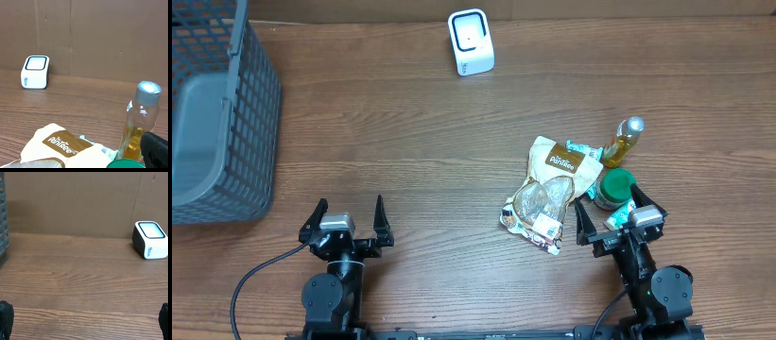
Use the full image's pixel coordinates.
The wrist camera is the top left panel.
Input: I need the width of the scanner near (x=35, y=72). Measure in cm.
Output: 9.4
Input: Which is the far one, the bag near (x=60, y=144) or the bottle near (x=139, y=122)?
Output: bag
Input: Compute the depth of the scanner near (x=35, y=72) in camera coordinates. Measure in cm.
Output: 52.3
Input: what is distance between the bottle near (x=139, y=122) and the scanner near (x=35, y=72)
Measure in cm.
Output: 38.8
